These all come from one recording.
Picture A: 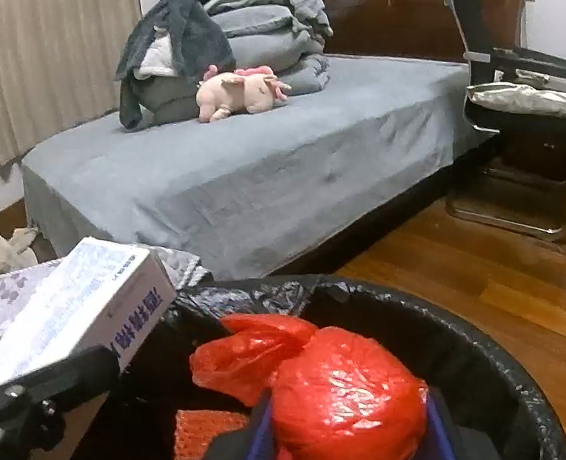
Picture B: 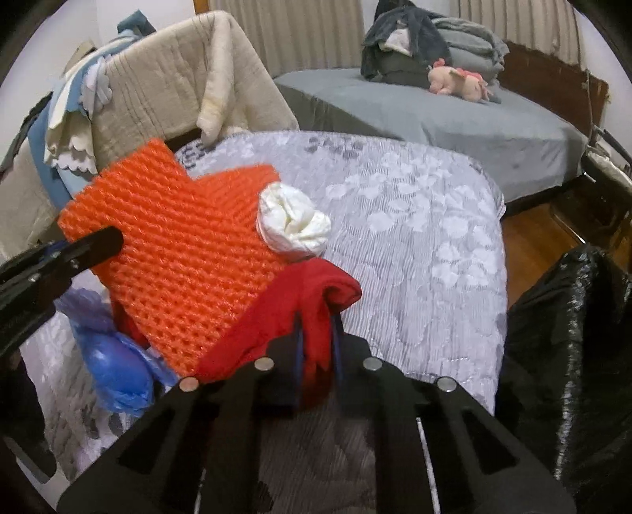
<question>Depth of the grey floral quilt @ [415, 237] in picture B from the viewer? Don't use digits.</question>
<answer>One hundred eighty-three millimetres</answer>
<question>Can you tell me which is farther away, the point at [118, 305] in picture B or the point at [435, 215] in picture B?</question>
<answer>The point at [435, 215] in picture B</answer>
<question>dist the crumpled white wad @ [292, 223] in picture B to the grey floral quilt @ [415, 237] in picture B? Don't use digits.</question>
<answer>Ninety-nine millimetres</answer>
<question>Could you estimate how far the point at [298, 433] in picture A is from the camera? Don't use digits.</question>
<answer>One hundred millimetres</answer>
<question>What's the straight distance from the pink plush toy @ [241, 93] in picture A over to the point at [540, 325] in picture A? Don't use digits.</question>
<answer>One thousand one hundred eighteen millimetres</answer>
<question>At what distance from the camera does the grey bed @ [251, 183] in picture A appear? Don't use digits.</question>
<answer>Eight hundred ninety-three millimetres</answer>
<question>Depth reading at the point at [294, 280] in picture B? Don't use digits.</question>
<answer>One hundred twenty-one millimetres</answer>
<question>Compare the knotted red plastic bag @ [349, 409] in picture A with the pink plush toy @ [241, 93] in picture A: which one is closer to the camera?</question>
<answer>The knotted red plastic bag</answer>
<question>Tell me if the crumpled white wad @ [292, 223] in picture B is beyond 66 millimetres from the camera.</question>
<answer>Yes</answer>
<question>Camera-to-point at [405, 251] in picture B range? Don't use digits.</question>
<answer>One hundred seventy-six millimetres</answer>
